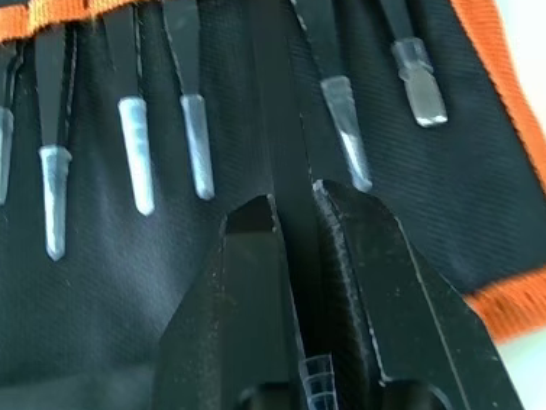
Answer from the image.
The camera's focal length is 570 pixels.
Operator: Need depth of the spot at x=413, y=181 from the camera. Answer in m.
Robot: From the lens, the spot at x=413, y=181 is about 0.12m away.
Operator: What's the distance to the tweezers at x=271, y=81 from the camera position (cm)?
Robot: The tweezers at x=271, y=81 has a depth from the camera of 12cm.
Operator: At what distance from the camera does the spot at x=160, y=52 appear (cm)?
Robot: The range from the camera to the spot at x=160, y=52 is 13cm.
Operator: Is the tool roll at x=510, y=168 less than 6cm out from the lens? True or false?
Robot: false
